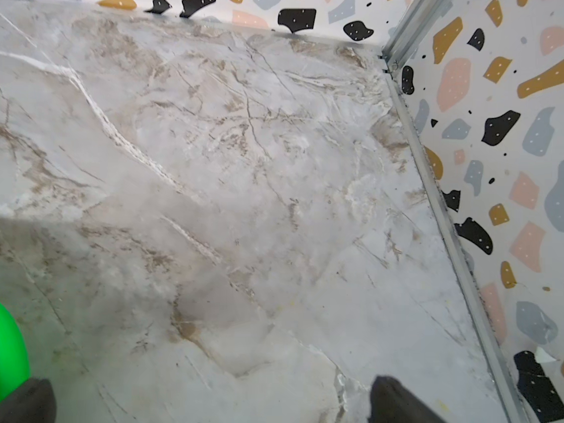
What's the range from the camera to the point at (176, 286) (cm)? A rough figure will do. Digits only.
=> 28
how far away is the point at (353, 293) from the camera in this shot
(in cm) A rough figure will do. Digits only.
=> 33
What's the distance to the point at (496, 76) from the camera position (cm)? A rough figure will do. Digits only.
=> 44
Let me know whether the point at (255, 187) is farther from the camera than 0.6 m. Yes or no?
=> No.
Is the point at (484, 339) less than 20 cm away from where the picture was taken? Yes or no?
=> No.
